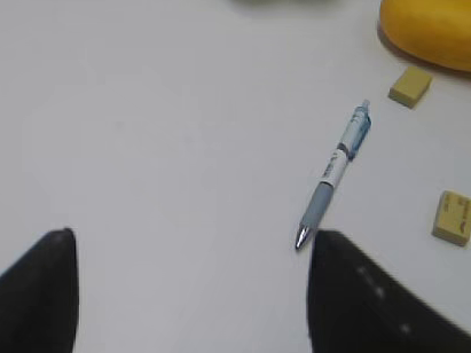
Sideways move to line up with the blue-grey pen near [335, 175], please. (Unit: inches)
From here, 4.3 in right.
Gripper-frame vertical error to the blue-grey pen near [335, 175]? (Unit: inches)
You'd move 4.5 in down.
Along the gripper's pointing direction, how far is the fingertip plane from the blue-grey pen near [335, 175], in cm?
Looks like 26.9 cm.
